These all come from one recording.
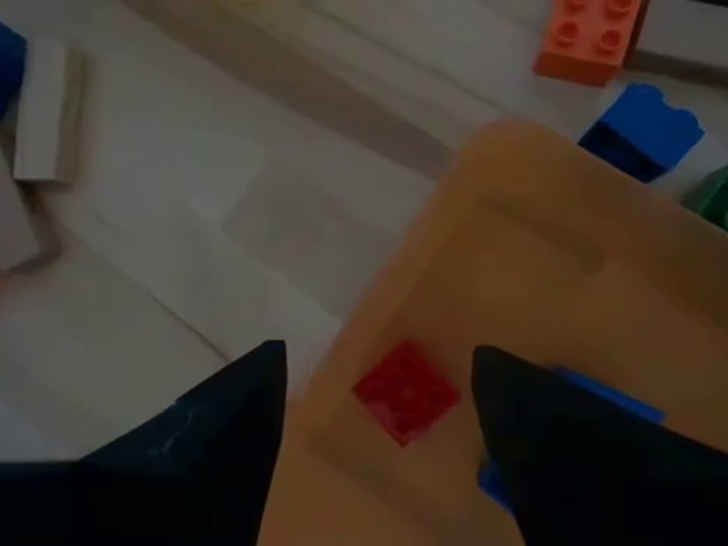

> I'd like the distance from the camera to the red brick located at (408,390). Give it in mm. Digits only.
204
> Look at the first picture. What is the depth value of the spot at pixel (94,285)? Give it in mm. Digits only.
244
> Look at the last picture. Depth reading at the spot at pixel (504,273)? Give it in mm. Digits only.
221
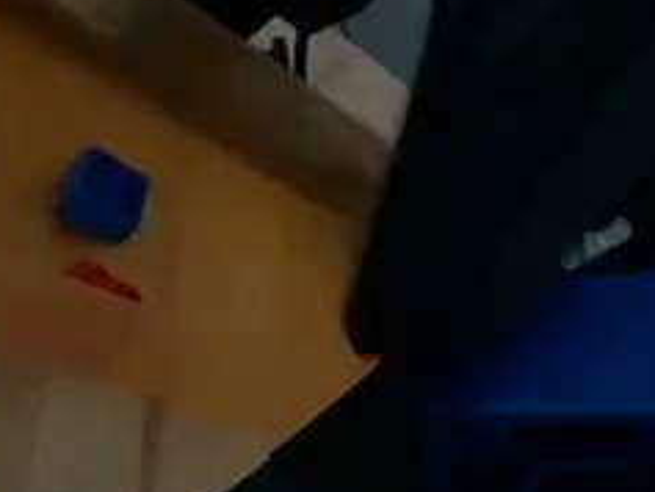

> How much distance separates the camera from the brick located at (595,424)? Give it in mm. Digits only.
77
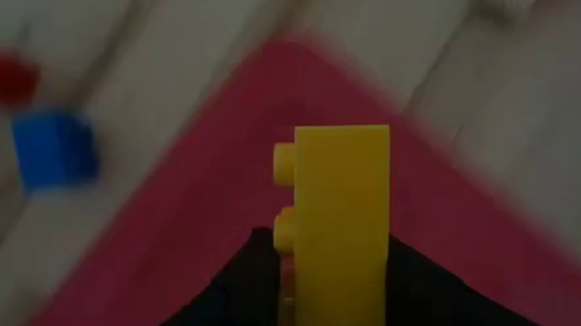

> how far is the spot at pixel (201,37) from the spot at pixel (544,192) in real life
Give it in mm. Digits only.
200
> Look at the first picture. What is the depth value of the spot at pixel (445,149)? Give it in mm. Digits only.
229
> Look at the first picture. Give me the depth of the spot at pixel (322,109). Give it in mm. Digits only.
238
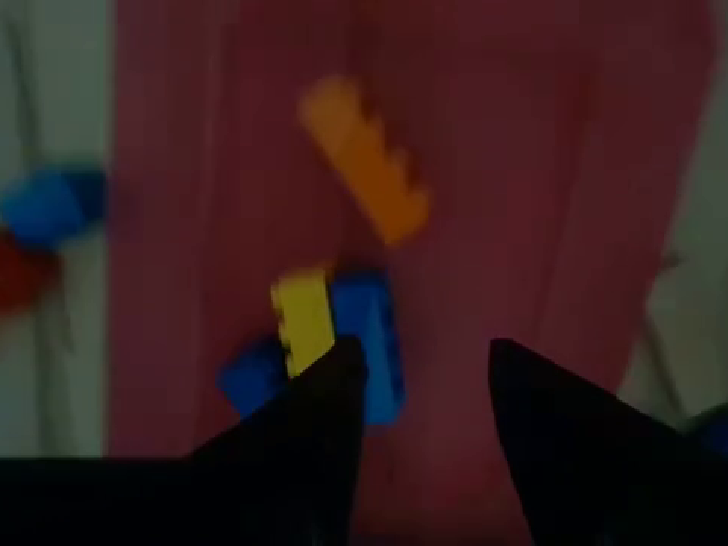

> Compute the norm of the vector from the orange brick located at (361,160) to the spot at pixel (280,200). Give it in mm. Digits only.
55
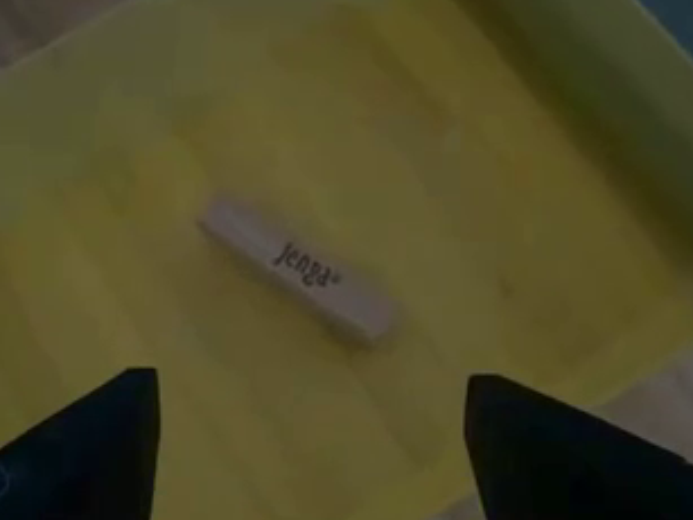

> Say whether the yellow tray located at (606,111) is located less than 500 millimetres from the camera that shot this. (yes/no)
Yes.
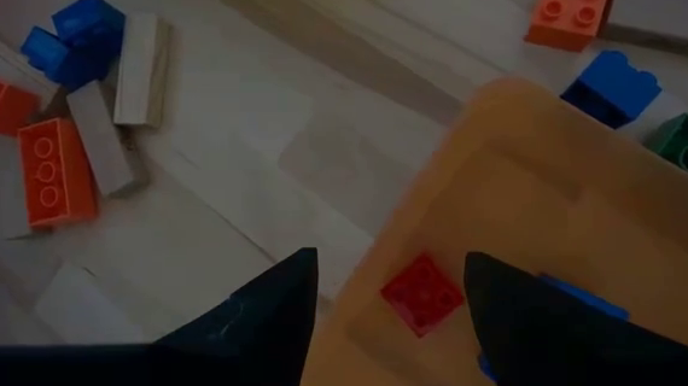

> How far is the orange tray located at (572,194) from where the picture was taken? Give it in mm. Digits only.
206
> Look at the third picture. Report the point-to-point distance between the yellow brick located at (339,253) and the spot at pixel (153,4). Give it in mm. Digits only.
184
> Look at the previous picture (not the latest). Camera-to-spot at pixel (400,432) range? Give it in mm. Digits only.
266
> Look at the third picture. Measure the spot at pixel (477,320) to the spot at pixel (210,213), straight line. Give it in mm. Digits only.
172
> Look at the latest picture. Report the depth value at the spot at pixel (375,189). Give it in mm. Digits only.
231
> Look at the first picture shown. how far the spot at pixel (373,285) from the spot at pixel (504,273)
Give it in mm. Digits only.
58
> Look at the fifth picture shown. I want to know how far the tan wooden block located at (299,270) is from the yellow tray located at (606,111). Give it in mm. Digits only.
128
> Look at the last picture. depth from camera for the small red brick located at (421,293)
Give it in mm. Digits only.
201
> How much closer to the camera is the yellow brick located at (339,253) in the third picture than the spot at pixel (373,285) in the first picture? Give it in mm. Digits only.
142
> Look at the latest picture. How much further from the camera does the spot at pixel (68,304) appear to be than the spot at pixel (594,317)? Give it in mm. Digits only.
204
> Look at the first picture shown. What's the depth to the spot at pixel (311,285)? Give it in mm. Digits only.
231
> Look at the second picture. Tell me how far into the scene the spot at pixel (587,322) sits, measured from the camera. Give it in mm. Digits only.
87
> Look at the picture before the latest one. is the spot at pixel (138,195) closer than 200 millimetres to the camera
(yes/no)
No.
